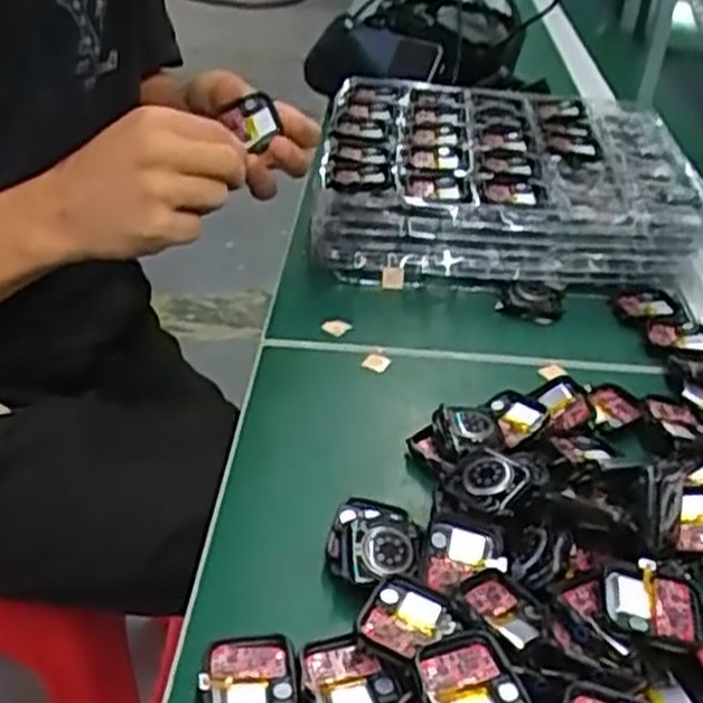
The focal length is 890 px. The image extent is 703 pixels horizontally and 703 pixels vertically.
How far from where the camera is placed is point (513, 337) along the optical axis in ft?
2.037

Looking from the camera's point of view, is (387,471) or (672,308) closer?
(387,471)

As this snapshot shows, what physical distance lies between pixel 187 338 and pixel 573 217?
1.384 m

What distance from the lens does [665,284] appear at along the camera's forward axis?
658mm

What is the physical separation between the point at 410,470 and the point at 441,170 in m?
0.268

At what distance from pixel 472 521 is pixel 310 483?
8.5cm

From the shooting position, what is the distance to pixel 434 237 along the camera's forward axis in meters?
0.640

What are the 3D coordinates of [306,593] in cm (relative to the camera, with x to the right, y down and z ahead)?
(-2.1, 11.0, 40.2)

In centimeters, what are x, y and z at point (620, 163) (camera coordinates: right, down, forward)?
(21.6, -15.0, 71.5)

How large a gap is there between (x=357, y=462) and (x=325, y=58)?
0.706 meters

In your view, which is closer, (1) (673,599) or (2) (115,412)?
(1) (673,599)

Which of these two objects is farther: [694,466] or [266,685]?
[694,466]

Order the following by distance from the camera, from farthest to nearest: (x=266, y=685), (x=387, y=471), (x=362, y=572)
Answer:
(x=387, y=471), (x=362, y=572), (x=266, y=685)

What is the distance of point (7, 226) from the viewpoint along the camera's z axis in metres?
0.569

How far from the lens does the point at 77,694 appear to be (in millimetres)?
885

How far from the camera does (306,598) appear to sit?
400mm

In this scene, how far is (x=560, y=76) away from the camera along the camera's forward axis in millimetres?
1029

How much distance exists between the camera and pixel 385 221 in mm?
647

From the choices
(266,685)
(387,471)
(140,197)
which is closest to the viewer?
(266,685)

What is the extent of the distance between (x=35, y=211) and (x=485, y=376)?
0.985 ft

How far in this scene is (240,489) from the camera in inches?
18.11

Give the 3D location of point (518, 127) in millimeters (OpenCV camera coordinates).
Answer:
(140, -188, 751)
